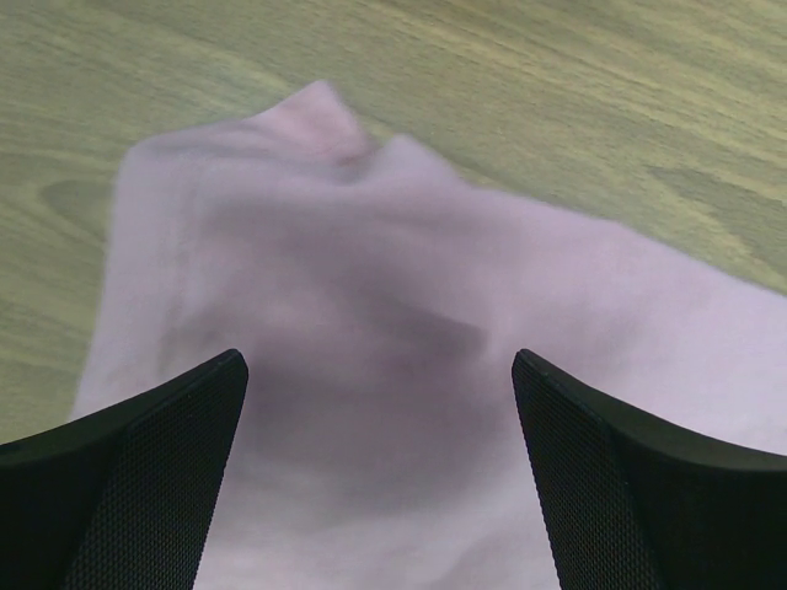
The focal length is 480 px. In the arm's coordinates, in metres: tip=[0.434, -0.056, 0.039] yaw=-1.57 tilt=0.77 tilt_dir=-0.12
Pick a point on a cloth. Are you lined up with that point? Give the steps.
Cloth: at (378, 285)
Going straight down, the gripper lands at: (373, 352)
Gap right in the picture ≈ 0.001 m
Gap up in the picture ≈ 0.023 m
Picture right, in the arm's axes = (cos(yaw), sin(yaw)) = (cos(-1.57), sin(-1.57)) = (0.001, -1.000)
Picture up, in the arm's axes = (-sin(yaw), cos(yaw)) = (1.000, 0.001)
Move = gap right × picture right + gap up × picture up = 0.001 × (0.001, -1.000) + 0.023 × (1.000, 0.001) = (0.023, -0.001) m
Goal = tip + move = (0.434, -0.056) + (0.023, -0.001) = (0.457, -0.057) m
Length of the move = √(0.023² + (-0.001)²) = 0.023 m
Lined up (within 0.02 m)? 0.023 ≥ 0.02, so no
